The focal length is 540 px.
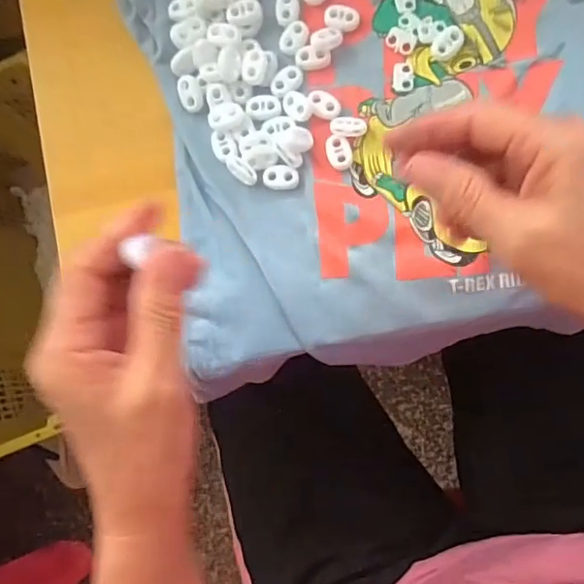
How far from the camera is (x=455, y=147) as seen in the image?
9.81 inches

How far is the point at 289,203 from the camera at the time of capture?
34.2 centimetres

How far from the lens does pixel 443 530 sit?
0.48 meters

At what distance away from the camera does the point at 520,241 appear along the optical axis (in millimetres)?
226

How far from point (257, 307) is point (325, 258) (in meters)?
0.05

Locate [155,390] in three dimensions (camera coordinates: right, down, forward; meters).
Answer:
(-0.058, 0.042, 0.232)

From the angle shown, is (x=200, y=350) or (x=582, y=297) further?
(x=200, y=350)

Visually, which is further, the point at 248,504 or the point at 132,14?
the point at 248,504

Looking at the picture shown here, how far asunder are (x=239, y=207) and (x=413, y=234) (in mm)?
110

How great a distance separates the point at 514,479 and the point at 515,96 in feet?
1.06

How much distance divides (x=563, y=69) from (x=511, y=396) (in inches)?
11.00

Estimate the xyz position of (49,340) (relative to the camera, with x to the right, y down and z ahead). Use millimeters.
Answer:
(-103, 21, 235)

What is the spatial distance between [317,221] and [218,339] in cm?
9.6

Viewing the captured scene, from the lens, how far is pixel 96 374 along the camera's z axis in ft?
0.77

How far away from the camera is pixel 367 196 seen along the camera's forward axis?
1.111ft

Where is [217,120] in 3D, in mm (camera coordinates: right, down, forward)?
(-46, -107, 347)

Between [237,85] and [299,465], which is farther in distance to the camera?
[299,465]

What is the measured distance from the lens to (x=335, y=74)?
35.0 centimetres

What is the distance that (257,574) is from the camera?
0.46m

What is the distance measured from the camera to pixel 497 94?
0.33 metres

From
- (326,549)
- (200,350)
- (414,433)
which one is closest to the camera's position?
(200,350)

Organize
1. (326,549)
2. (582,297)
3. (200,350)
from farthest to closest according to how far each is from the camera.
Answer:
(326,549) → (200,350) → (582,297)

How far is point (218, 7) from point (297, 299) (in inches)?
7.72
